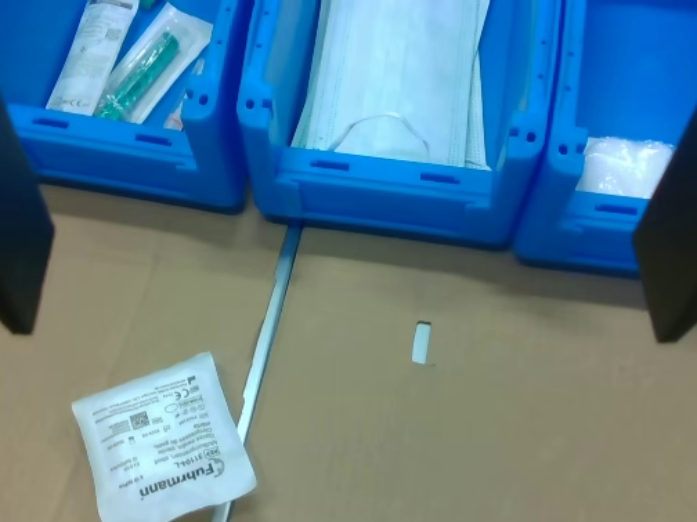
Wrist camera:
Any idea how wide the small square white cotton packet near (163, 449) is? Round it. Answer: 7 cm.
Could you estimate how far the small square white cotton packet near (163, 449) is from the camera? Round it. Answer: 41 cm.
